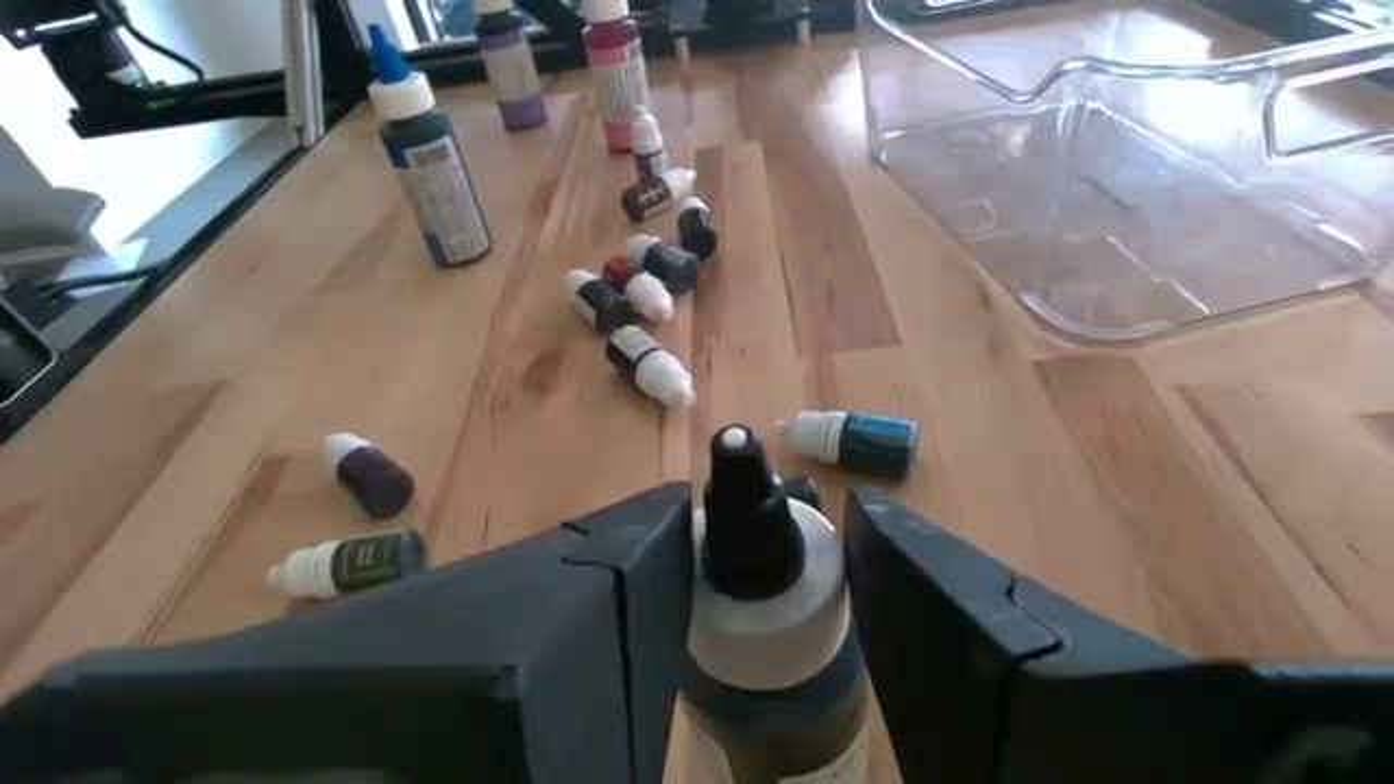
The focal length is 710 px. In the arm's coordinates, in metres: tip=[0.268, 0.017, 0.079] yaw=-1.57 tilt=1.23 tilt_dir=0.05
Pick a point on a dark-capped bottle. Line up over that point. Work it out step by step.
Dark-capped bottle: pixel (750, 599)
Going straight down, the gripper lands at: (778, 510)
Gap right in the picture ≈ -0.005 m
Gap up in the picture ≈ -0.016 m
Picture right, in the arm's axes = (cos(yaw), sin(yaw)) = (cos(-1.57), sin(-1.57)) = (0.001, -1.000)
Picture up, in the arm's axes = (-sin(yaw), cos(yaw)) = (1.000, 0.001)
Move = gap right · picture right + gap up · picture up = -0.005 · (0.001, -1.000) + (-0.016) · (1.000, 0.001) = (-0.016, 0.005) m
Goal = tip + move = (0.268, 0.017) + (-0.016, 0.005) = (0.252, 0.022) m
Distance to move = √((-0.016)² + 0.005²) = 0.017 m
Lined up before moving (within 0.02 m)? 0.017 < 0.02, so yes
